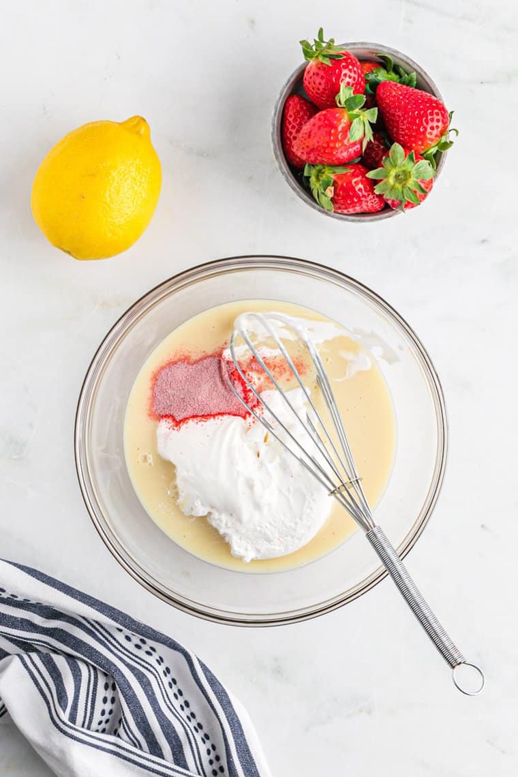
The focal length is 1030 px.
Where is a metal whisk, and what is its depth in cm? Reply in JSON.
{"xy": [335, 465], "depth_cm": 60.3}
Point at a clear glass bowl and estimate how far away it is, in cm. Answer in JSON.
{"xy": [181, 564], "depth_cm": 61.8}
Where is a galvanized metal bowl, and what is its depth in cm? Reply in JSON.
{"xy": [298, 89], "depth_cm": 58.9}
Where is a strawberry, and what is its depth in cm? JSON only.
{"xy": [336, 131], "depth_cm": 54.6}
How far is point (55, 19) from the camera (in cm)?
60.9
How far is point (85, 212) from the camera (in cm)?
55.7
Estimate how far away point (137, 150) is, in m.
0.567
